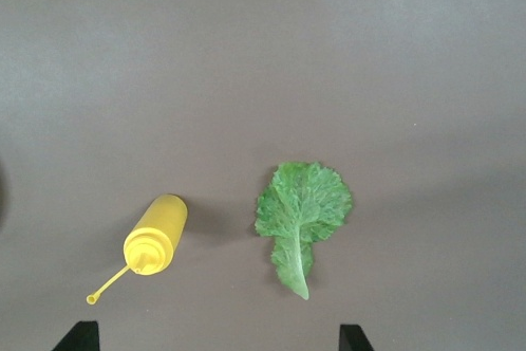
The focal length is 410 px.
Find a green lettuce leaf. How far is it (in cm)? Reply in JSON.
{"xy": [304, 204], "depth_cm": 50.8}
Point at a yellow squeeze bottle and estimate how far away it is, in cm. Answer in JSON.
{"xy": [149, 246], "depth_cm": 37.3}
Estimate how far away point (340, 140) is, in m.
0.512
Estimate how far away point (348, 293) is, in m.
0.559
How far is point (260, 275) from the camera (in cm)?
55.1
